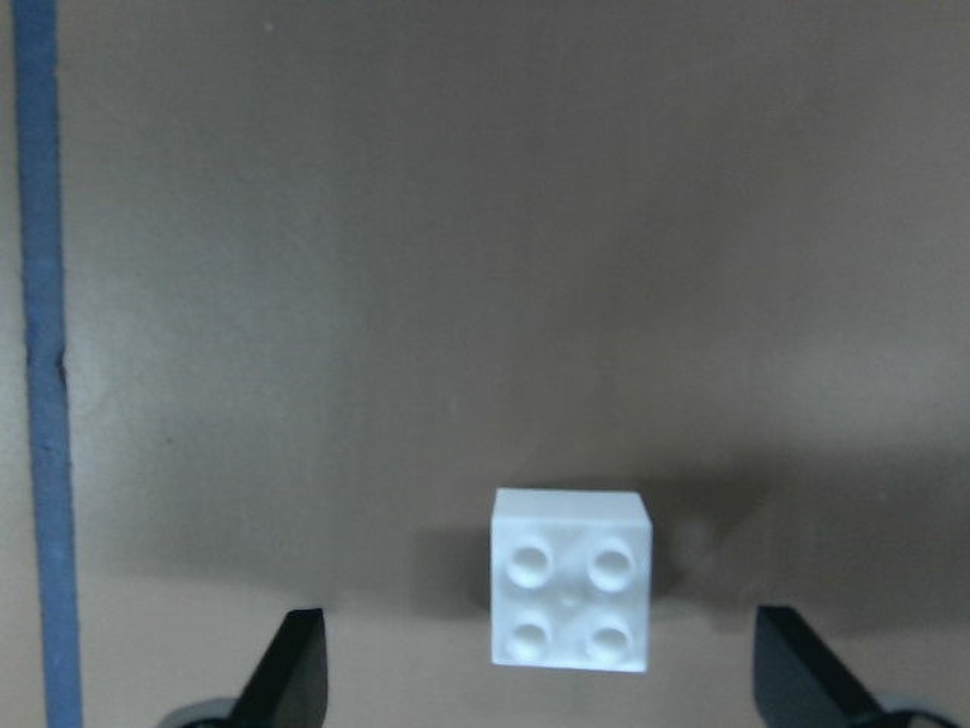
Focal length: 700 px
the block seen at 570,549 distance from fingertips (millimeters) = 28
